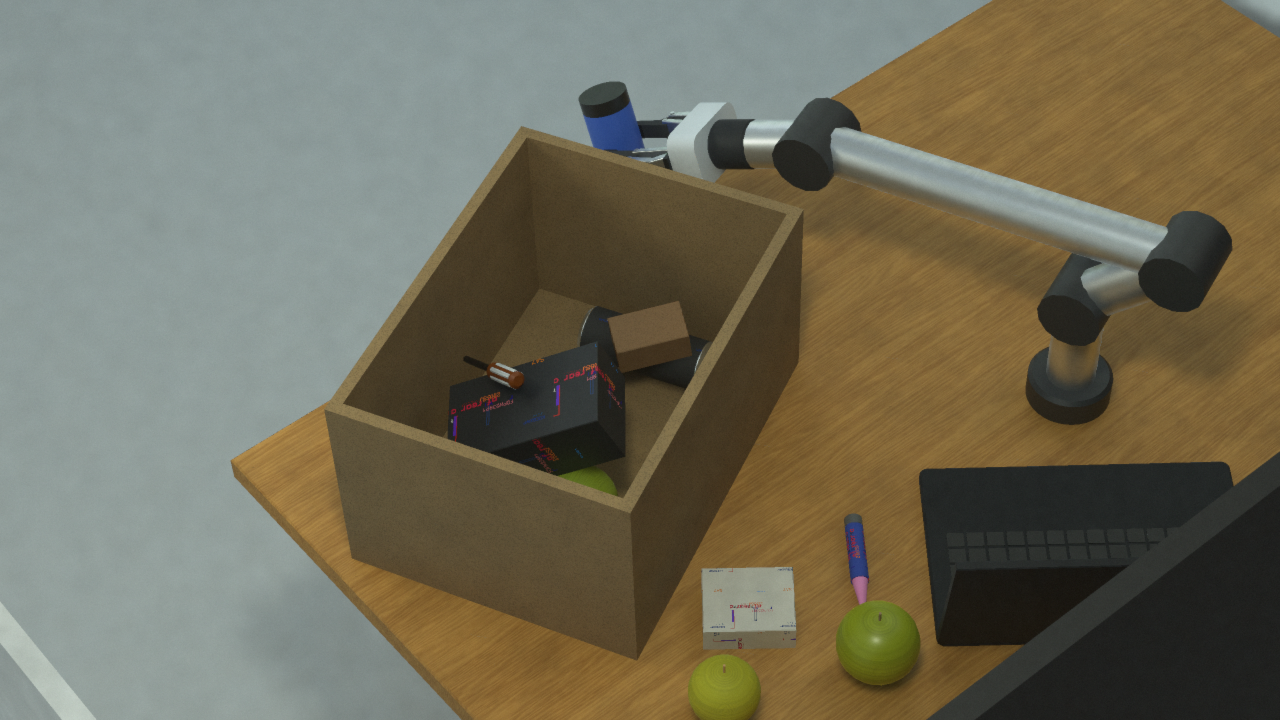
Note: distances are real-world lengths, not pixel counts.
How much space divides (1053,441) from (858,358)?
21.8cm

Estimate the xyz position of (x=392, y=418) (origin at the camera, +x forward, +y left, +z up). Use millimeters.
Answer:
(2330, 233, -55)

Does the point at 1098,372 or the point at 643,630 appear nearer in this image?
the point at 643,630

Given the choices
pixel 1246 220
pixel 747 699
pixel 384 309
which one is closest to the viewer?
pixel 747 699

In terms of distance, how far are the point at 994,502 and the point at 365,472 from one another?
60.6 centimetres

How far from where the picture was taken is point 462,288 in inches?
94.36

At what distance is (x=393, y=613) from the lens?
7.637 ft

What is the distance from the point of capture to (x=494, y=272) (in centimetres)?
246.4

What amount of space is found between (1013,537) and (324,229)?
1533 millimetres

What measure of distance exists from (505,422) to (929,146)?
2.223ft

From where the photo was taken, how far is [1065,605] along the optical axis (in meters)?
2.19

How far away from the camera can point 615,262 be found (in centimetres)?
251.5

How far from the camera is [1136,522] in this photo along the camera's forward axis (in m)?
2.36

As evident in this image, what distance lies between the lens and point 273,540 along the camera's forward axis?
3.22 meters

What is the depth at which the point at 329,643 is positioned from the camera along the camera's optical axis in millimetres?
3112

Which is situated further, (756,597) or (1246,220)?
(1246,220)

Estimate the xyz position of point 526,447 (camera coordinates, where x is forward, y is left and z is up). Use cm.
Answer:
(229.4, 10.5, -8.1)

